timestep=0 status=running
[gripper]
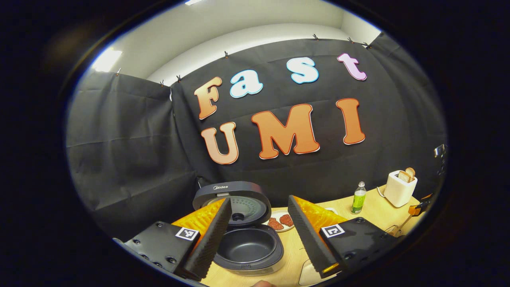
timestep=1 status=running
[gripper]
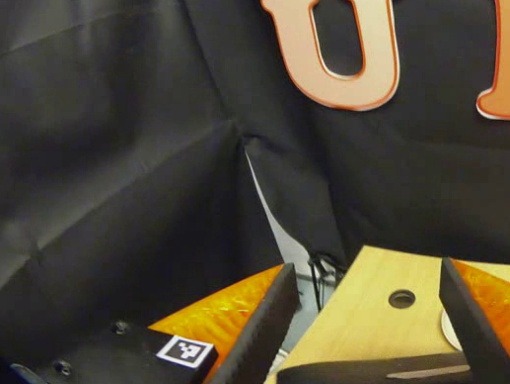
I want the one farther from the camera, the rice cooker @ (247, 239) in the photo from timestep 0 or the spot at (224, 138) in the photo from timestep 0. The spot at (224, 138) in the photo from timestep 0
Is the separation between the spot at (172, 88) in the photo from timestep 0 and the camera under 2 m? Yep
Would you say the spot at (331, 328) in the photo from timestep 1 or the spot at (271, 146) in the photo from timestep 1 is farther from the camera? The spot at (271, 146) in the photo from timestep 1
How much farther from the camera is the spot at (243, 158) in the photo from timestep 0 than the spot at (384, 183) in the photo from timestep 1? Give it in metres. 0.169 m
